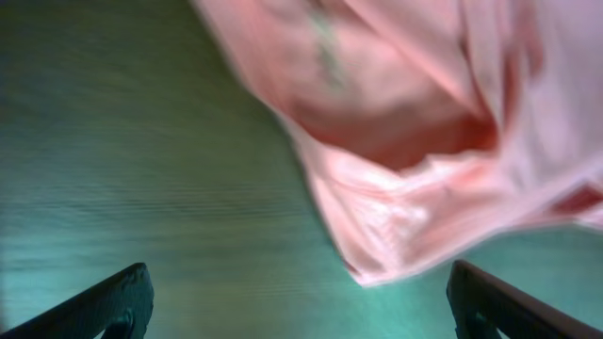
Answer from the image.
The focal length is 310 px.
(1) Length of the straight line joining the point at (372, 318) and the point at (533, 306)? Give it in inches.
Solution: Around 5.6 inches, point to point.
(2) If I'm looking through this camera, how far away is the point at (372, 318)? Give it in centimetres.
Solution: Maybe 19.1 centimetres.
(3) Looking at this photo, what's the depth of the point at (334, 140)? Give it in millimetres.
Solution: The camera is 139 millimetres from the point at (334, 140).
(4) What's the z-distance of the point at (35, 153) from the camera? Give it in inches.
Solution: 4.8 inches, roughly.
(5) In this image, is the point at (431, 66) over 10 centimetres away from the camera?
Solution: Yes
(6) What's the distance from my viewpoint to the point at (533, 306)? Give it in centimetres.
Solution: 6.5 centimetres or so.
